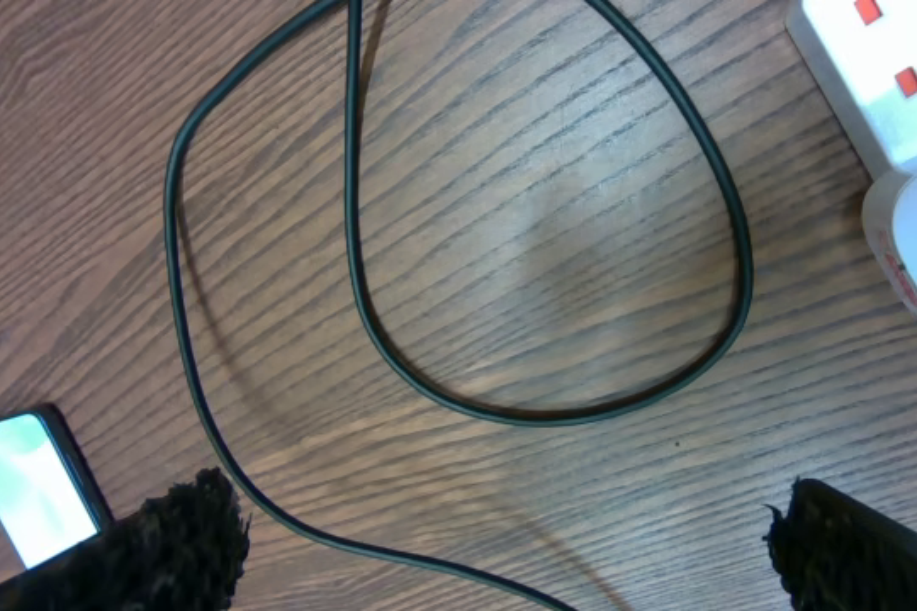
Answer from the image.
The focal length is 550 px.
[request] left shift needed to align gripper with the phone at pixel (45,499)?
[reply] yes
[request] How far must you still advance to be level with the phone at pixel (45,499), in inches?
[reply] 6.1 inches
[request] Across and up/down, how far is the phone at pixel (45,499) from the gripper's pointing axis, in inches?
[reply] left 10.4 inches, down 6.0 inches
